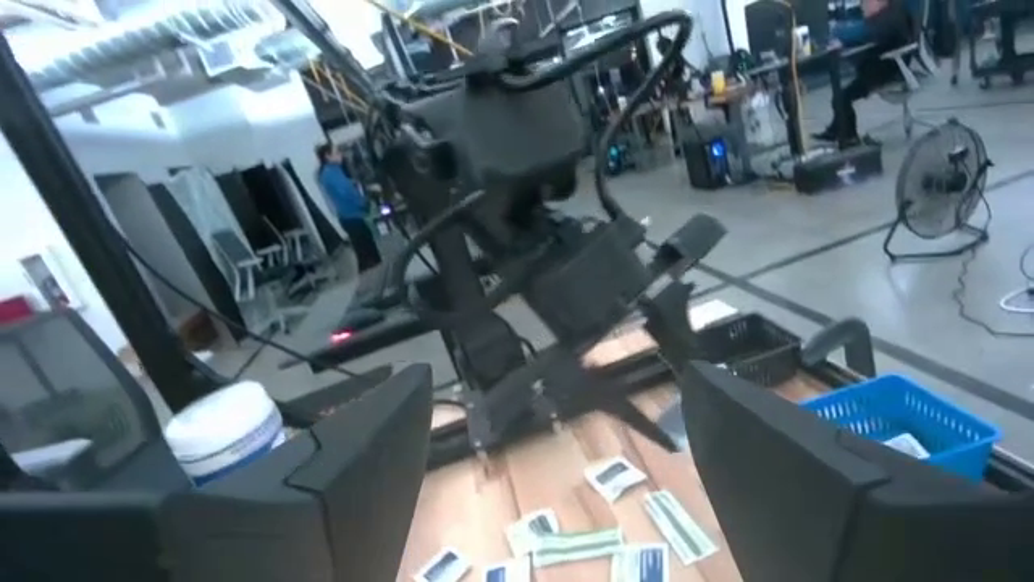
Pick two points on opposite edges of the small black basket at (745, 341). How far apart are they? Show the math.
True size ≈ 12.3 cm
Opposite edges: (712, 327), (797, 369)
Size in pixels = √((797 − 712)² + (369 − 327)²) = 95 px
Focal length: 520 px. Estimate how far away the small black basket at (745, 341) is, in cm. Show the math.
Depth = focal length × true size ÷ size in pixels = 520 × 12.3 ÷ 95 = 67.3 cm
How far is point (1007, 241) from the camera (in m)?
2.428
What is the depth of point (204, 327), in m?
5.324
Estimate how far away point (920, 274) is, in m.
2.416
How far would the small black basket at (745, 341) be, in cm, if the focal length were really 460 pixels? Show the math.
Depth = focal length × true size ÷ size in pixels = 460 × 12.3 ÷ 95 = 59.6 cm
